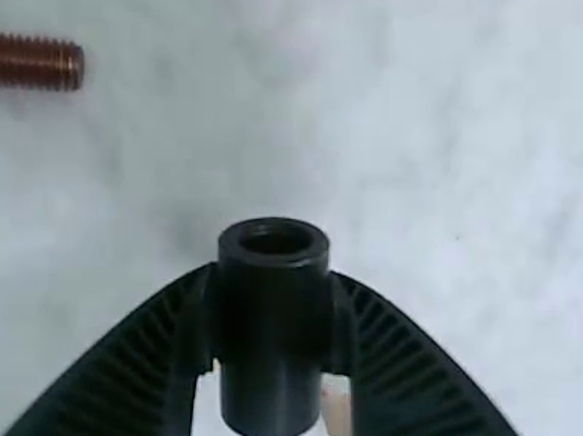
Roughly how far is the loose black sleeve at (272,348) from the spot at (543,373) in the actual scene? 8.1 cm
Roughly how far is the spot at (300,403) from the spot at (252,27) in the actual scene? 7.7 cm
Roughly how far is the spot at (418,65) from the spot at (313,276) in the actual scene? 5.6 cm
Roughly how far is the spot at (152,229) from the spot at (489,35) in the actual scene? 8.5 cm
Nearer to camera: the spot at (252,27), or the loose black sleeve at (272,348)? the loose black sleeve at (272,348)
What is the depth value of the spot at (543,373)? 16.7 cm
